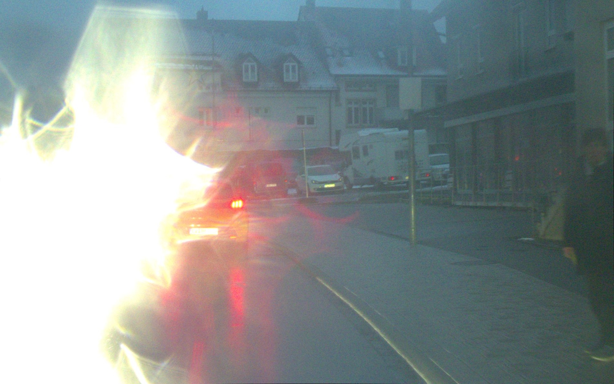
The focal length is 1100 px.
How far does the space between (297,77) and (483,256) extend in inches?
2293

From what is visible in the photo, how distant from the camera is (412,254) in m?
18.6

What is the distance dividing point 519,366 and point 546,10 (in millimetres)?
25110

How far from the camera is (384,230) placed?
84.1ft

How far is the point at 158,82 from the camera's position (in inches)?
2872

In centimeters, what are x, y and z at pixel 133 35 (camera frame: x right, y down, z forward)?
(-1189, -1050, 7582)

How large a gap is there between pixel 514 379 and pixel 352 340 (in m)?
2.52

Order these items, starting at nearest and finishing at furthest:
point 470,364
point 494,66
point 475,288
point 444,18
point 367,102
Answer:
point 470,364, point 475,288, point 494,66, point 444,18, point 367,102

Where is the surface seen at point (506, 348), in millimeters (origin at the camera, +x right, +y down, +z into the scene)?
(1688, 1336, 9187)

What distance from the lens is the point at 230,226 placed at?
19.3 metres

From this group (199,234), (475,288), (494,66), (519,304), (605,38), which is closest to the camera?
(519,304)

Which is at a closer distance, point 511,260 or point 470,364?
point 470,364

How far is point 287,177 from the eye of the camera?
170ft

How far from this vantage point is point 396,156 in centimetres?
5132

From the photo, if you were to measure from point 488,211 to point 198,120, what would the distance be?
43104mm

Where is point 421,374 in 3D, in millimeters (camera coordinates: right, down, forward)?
(903, 1430, 8474)

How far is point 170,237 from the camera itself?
19.2 metres

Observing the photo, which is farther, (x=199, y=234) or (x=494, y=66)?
(x=494, y=66)

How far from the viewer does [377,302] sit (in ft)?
41.0

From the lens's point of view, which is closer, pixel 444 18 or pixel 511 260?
pixel 511 260

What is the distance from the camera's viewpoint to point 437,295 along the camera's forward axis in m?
13.0

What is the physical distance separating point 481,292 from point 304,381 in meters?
5.43

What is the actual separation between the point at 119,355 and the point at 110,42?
222 ft
